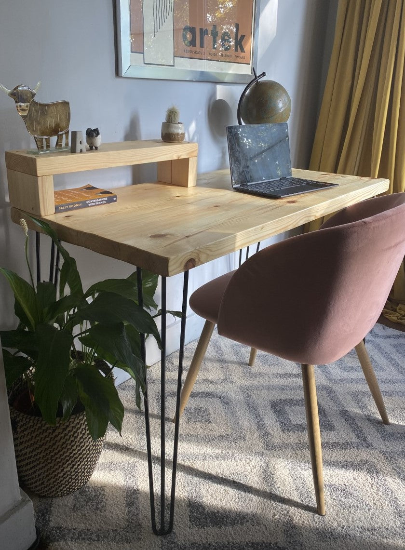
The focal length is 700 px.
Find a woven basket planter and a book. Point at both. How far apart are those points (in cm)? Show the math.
Woven basket planter: at (53, 453), depth ≈ 204.0 cm
Book: at (82, 198), depth ≈ 211.3 cm
Difference across the image ≈ 75.4 cm
Depth difference = 211.3 − 204.0 = 7.3 cm
Straight-line distance = √(difference across the image² + depth difference²) = √(75.4² + 7.3²) = 75.8 cm
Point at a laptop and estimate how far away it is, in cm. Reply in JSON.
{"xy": [264, 162], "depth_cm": 251.1}
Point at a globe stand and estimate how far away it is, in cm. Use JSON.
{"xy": [245, 91], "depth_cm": 266.4}
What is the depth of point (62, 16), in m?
2.093
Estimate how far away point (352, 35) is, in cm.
303.7
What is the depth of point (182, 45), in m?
2.445
